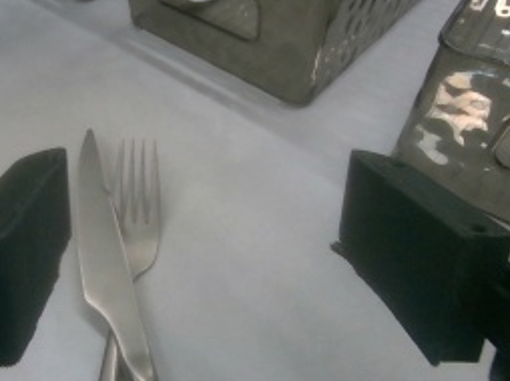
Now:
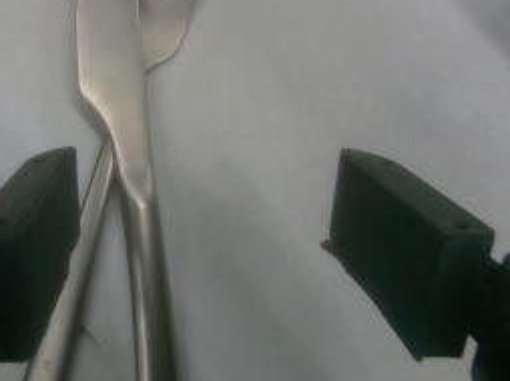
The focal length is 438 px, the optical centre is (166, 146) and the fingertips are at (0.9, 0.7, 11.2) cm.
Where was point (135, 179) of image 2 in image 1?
[136, 361]
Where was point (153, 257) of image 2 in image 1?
out of view
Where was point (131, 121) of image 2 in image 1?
[127, 315]
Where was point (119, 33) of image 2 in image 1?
[110, 254]
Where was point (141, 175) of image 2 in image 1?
[140, 358]
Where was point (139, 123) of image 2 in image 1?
[134, 316]
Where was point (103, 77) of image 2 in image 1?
[102, 285]
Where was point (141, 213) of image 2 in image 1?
out of view
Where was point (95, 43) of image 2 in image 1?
[93, 265]
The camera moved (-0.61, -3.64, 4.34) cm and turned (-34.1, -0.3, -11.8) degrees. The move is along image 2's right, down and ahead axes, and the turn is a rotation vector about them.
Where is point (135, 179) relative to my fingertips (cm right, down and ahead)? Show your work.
Same point in image 1: (136, 361)
Lens distortion: small
Corrected for the turn = (136, 361) rotated by (34.1, 0.3, 11.8) degrees = (127, 77)
Parallax in y = 77 - 179 = -102 px
Pixels from centre = 77 - 146 = -69 px
Depth = (focal length × move down - pixels from centre × move ahead) / parallax = (438 × (-3.64) - (-69) × 4.34) / (-102) = (-1594.32 - (-299.46)) / (-102) = -1294.86 / (-102) = 12.7 cm
Right of the camera = (x - centre x) × depth / focal length = (135 - 166) × 12.7 / 438 = -0.9 cm
Down from the camera = (y - centre y) × depth / focal length = (179 - 146) × 12.7 / 438 = 1.0 cm
From the fingertips = (right, down, depth) - fingertips = (-0.9, 1.0, 12.7) - (0.9, 0.7, 11.2) = (-1.8, 0.3, 1.5) cm
Between the fingers? maybe
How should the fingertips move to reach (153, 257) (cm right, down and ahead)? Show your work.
Same point in image 1: out of view, so can't triangulate
Depth by eye ≈ 13.0 cm
Right of the camera = (x - centre x) × depth / focal length = (153 - 166) × 13.0 / 438 = -0.4 cm
Down from the camera = (y - centre y) × depth / focal length = (257 - 146) × 13.0 / 438 = 3.3 cm
From the fingertips = (right, down, depth) - fingertips = (-0.4, 3.3, 13.0) - (0.9, 0.7, 11.2) = (-1.3, 2.6, 1.8) cm
Between the fingers? no
